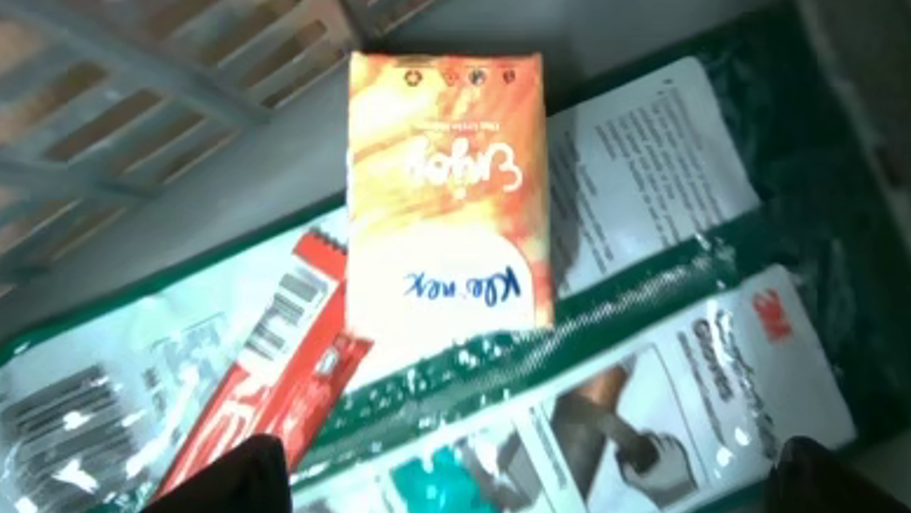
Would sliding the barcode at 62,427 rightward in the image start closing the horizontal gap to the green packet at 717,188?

yes

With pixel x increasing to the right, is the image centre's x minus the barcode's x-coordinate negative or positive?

positive

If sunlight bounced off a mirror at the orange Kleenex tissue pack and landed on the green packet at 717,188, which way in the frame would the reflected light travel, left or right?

right

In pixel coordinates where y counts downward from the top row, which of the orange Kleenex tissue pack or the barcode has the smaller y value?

the orange Kleenex tissue pack

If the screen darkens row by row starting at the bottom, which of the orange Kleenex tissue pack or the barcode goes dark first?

the barcode

